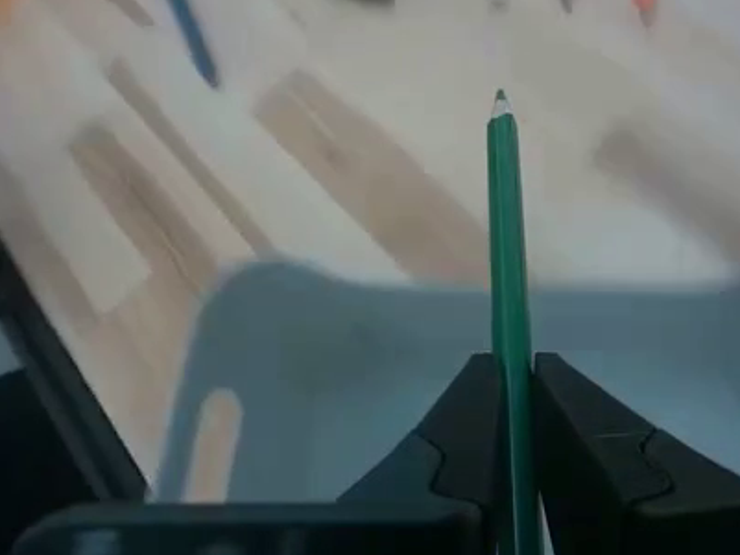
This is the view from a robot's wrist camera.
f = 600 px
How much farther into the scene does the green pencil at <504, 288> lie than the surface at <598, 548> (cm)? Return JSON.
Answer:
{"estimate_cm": 4.6}
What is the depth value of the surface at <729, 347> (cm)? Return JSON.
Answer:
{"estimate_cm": 20.6}
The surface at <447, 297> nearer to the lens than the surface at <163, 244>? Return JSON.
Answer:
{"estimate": true}
